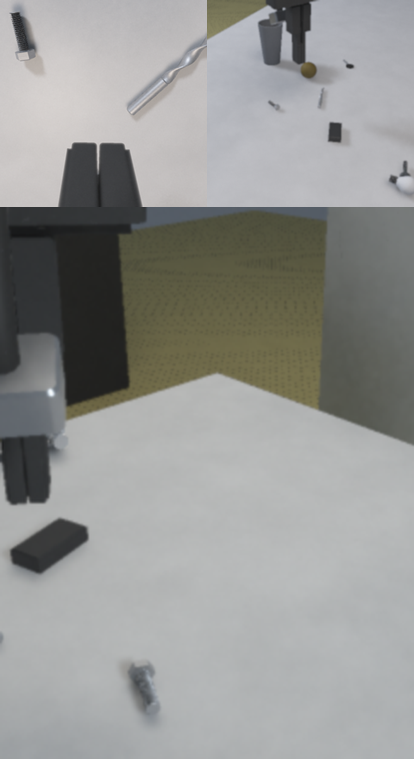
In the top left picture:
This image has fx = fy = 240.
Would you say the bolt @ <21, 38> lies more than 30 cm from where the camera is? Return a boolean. false
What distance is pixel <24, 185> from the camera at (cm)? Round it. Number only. 23
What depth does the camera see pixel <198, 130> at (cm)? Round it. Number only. 22
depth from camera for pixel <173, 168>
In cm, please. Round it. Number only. 23
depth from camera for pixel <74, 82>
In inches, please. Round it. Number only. 7
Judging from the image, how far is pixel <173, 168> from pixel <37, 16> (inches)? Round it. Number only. 7
